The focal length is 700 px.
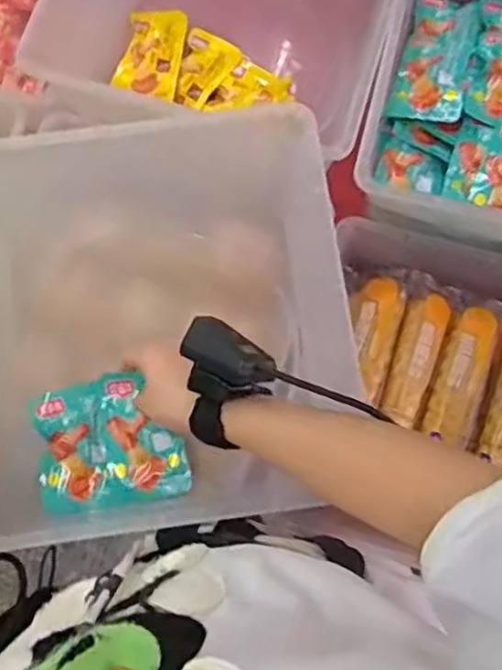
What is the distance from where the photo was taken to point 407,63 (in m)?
0.678

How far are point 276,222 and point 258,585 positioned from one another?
0.341 metres

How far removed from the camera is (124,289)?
66.1 cm

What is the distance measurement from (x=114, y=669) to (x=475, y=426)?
45.9 cm

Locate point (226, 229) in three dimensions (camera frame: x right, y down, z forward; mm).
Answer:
(-22, -96, 646)

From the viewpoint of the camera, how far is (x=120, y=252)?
0.650 meters

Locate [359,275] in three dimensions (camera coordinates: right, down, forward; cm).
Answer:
(11.4, -6.1, 73.7)

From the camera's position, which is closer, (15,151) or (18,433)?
(15,151)

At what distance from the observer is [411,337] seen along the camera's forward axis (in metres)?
0.668

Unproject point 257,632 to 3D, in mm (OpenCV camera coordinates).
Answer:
(3, 140, 328)

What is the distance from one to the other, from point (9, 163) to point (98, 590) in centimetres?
31.5

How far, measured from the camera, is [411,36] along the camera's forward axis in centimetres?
70.8

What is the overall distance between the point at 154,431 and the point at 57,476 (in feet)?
0.289

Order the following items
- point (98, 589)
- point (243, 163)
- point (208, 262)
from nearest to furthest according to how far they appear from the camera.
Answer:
1. point (98, 589)
2. point (243, 163)
3. point (208, 262)

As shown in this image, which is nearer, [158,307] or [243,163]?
[243,163]

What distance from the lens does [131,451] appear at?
58.8 centimetres

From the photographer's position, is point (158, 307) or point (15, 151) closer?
point (15, 151)

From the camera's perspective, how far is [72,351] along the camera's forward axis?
0.662 meters

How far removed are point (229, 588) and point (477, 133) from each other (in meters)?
0.470

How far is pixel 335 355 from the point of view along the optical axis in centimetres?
60.8

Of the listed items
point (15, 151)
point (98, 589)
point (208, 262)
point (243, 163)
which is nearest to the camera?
point (98, 589)

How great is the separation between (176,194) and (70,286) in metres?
0.130

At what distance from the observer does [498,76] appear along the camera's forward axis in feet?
2.122
